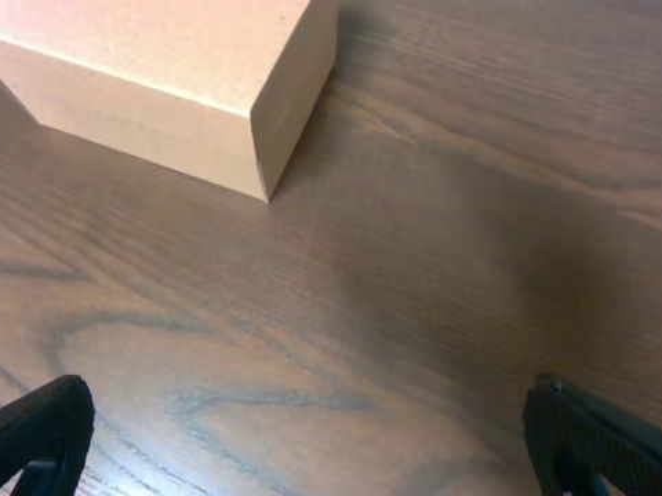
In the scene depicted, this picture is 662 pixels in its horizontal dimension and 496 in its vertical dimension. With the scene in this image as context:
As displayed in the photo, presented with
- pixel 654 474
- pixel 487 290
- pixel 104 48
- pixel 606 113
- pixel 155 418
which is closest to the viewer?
pixel 654 474

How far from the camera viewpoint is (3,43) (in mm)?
222

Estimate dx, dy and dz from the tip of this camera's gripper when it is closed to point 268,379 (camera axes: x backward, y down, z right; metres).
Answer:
(-0.170, 0.044, -0.032)

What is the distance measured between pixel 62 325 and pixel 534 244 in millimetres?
307

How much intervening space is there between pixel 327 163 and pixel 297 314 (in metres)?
0.110

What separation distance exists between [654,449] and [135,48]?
248mm

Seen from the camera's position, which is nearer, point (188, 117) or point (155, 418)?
point (188, 117)

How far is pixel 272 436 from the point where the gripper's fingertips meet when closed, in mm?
177

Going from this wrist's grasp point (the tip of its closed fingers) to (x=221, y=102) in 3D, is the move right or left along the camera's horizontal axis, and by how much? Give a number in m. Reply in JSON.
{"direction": "left", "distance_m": 0.047}

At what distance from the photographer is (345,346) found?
273 millimetres

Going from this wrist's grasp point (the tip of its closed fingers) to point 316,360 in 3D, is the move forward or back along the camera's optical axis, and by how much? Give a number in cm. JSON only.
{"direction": "forward", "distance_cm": 17.5}

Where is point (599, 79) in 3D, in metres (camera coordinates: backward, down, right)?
(-0.349, -0.128, 0.203)

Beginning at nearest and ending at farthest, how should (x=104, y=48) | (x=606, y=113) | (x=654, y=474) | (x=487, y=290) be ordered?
(x=654, y=474) < (x=104, y=48) < (x=487, y=290) < (x=606, y=113)

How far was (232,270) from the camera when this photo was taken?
0.944 feet

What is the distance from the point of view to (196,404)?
258 millimetres

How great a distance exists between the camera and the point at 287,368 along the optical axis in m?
0.267

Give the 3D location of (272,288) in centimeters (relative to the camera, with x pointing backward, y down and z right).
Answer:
(-28.4, 2.6, -3.8)

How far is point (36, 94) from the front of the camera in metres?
0.270

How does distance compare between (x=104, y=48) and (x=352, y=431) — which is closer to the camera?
(x=104, y=48)

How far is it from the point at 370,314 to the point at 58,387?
0.214 m

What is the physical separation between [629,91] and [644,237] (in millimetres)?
119

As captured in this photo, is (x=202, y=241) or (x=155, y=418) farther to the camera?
(x=202, y=241)

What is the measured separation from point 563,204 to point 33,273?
0.357m

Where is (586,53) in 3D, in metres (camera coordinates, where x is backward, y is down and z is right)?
(-0.358, -0.152, 0.199)

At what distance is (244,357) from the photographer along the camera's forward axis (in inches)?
10.58

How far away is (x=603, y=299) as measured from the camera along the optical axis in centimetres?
28.9

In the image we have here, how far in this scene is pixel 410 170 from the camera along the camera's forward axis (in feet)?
1.042
